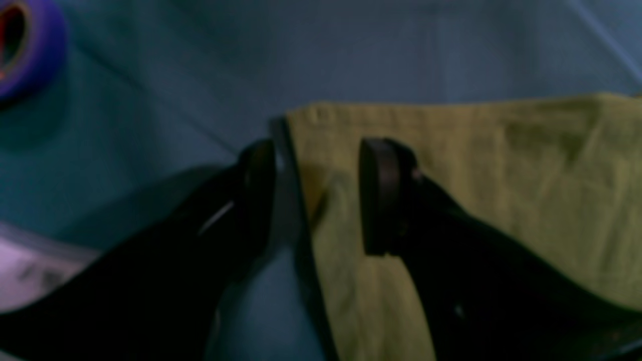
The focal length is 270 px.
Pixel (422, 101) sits 5.4 inches from the camera.
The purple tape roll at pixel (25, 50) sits 4.0 inches from the camera.
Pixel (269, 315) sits 5.4 inches from the camera.
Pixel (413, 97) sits 5.4 inches from the camera.
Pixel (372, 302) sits 5.6 inches from the camera.
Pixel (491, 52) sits 5.5 inches from the camera.
